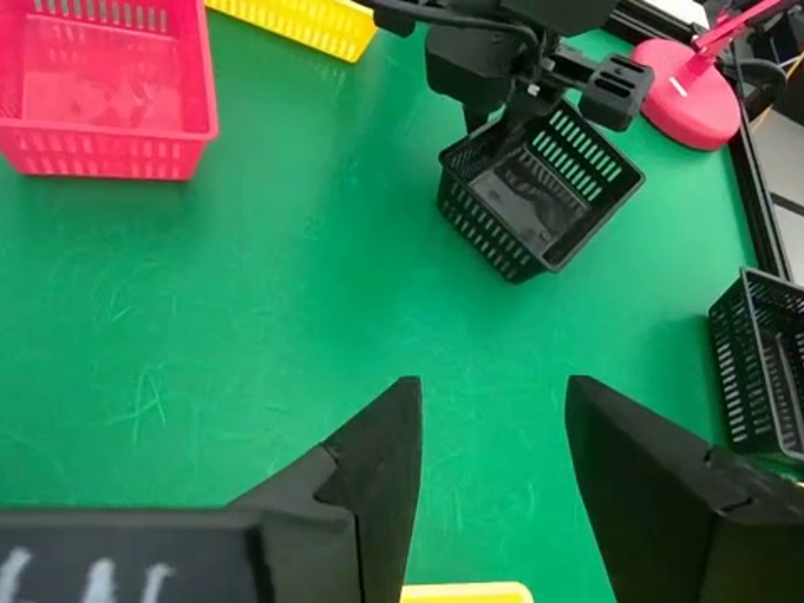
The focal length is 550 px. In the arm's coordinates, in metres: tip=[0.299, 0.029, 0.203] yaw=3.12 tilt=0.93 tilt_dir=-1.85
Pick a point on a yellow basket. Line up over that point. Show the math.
Yellow basket: pixel (325, 24)
Going straight down, the gripper lands at: (328, 532)
Error right in the image ≈ -0.047 m
Error up in the image ≈ 0.345 m
Image right, in the arm's axes = (cos(yaw), sin(yaw)) = (cos(3.12), sin(3.12)) = (-1.000, 0.022)
Image up, in the arm's axes = (-sin(yaw), cos(yaw)) = (-0.022, -1.000)
Move = error right * image right + error up * image up = -0.047 * (-1.000, 0.022) + 0.345 * (-0.022, -1.000) = (0.039, -0.346) m
New position = tip + move = (0.299, 0.029) + (0.039, -0.346) = (0.338, -0.317) m
Length of the move = sqrt(0.039^2 + (-0.346)^2) = 0.348 m
Lined up to begin with (within 0.02 m)? 0.348 >= 0.02, so no
